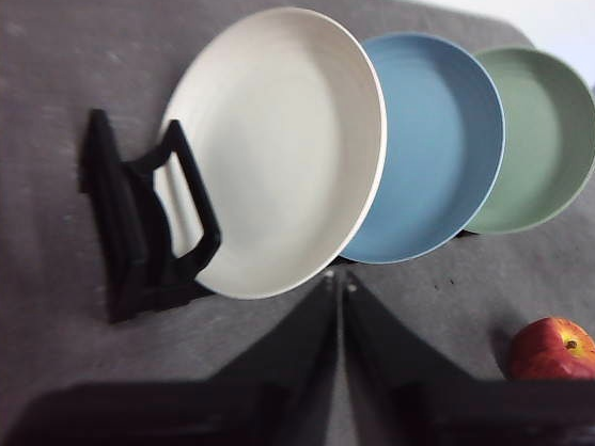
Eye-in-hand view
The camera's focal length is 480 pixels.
To reach the yellow plate located at [280, 147], does the apple located at [556, 351] need to go left or right, judging by the image?
left
is the apple located at [556, 351] down or up from the rack located at [152, 223] in the frame
down
Which direction on screen, down or up, brings the rack located at [152, 223] to the yellow plate located at [280, 147]?
up
To get to the rack located at [152, 223] in this view, which way must the apple located at [556, 351] slide, left or right?
left
